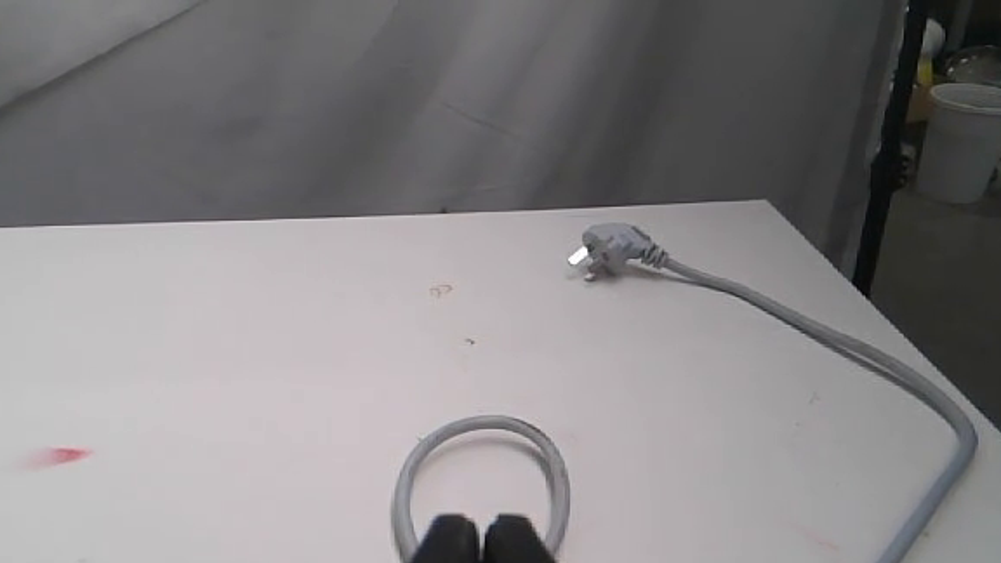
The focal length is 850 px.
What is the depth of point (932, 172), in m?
2.80
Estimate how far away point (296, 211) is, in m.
0.98
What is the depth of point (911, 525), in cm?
38.7
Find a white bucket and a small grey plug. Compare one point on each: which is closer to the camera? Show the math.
White bucket: pixel (968, 139), depth: about 267.3 cm
Small grey plug: pixel (609, 252), depth: about 58.0 cm
Depths: 58.0 < 267.3
Closer to the camera: small grey plug
